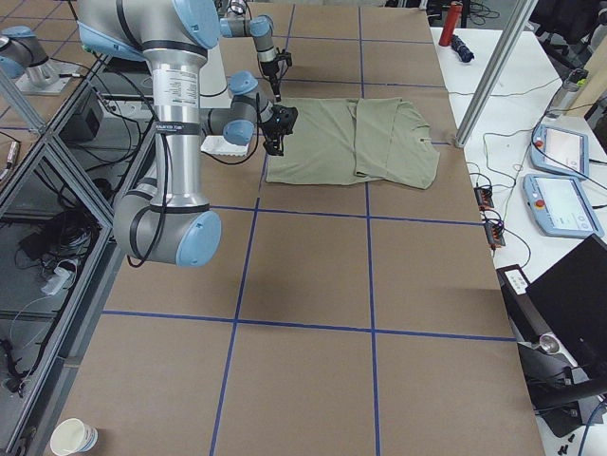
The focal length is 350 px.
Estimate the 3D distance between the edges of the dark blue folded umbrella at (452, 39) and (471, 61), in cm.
21.1
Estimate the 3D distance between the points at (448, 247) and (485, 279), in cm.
14.7
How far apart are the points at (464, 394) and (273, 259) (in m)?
0.65
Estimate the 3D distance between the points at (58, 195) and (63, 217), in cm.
19.6
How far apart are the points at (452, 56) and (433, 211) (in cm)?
126.0
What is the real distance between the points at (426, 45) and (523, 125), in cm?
66.7
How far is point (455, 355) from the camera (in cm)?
96.4
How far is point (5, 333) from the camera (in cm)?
171.8
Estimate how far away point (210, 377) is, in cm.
93.2
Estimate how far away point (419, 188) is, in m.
1.31
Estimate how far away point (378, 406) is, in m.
0.89
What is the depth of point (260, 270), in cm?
111.7
